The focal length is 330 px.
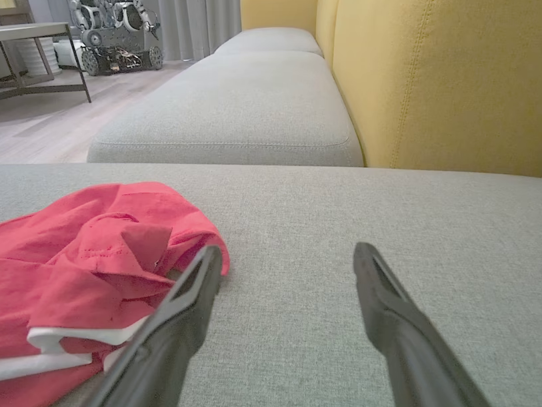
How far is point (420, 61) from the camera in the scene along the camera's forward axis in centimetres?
49.6

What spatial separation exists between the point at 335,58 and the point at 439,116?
35.48 inches

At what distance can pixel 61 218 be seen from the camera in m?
0.281

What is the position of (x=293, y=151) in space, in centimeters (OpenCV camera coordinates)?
(4.2, -9.6, 62.5)

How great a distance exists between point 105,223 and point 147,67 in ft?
11.111

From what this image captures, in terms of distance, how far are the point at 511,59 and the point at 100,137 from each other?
2.355ft

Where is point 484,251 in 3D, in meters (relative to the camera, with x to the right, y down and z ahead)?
(0.184, 0.041, 0.272)

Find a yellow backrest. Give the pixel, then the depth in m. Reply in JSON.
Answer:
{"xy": [455, 62], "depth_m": 0.478}

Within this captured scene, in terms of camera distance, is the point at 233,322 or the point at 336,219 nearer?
the point at 233,322

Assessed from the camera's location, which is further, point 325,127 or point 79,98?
point 79,98

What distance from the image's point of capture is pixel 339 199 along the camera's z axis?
1.146 feet

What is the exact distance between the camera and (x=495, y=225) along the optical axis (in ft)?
1.009

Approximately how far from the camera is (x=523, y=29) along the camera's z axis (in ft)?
1.458

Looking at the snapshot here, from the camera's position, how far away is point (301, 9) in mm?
2547

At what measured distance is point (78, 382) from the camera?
7.18 inches

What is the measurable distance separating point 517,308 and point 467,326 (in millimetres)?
46

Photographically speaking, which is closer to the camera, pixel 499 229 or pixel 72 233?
pixel 72 233

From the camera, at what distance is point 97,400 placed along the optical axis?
0.059 metres
